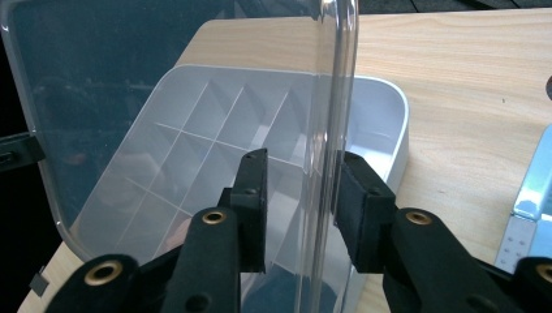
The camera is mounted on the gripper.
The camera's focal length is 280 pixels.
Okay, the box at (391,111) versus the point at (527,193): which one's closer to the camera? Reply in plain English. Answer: For the box at (391,111) versus the point at (527,193), closer to the camera is the point at (527,193).
